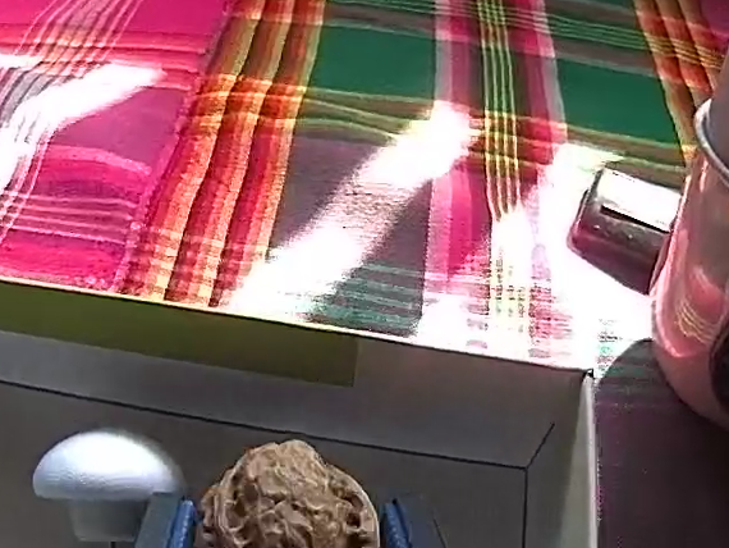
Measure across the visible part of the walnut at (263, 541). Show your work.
True span: about 2.6 cm
Edge pixels: (198, 540), (380, 544)
Apparent span = sqrt((380 - 198)^2 + (544 - 540)^2) = 182 px
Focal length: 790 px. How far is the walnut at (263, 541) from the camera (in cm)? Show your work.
Distance from the camera = focal length * true span / apparent span = 790 * 2.6 / 182 = 11.3 cm
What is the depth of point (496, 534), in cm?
13.7
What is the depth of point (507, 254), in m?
0.180
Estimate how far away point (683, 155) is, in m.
0.206
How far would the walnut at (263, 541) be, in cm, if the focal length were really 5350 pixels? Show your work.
Distance from the camera = focal length * true span / apparent span = 5350 * 2.6 / 182 = 76.4 cm
